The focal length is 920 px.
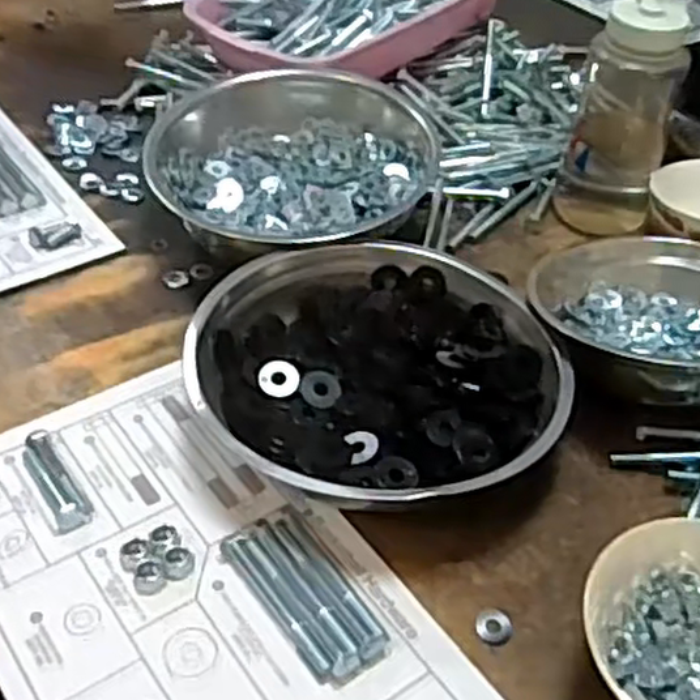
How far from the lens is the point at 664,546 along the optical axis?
540 millimetres

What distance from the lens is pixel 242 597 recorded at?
21.93 inches

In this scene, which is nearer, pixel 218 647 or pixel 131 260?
pixel 218 647

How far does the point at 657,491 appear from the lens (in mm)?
647

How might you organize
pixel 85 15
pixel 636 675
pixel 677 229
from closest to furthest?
1. pixel 636 675
2. pixel 677 229
3. pixel 85 15

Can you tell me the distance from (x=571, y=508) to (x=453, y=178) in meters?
0.391

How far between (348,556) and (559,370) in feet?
0.664

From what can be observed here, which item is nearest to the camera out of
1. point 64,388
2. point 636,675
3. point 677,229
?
point 636,675

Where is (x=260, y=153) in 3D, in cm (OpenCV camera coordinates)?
(-8.6, -19.1, 90.3)

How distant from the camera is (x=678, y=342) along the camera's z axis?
74.7cm

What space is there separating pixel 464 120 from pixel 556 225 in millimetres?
158

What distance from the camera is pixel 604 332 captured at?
2.484 feet

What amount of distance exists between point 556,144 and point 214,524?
582 mm

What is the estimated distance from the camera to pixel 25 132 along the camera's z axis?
3.184ft

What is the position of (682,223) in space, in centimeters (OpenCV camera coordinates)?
(29.1, -10.9, 79.4)

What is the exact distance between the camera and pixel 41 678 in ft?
1.688

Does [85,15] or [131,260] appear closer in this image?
[131,260]

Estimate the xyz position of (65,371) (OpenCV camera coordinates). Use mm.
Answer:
(-217, 17, 713)

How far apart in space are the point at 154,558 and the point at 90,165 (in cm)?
50.0

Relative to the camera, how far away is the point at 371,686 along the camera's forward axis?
52.1cm

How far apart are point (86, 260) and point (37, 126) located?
255mm

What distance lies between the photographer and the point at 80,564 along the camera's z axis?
573 millimetres

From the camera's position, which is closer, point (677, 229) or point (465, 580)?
point (465, 580)
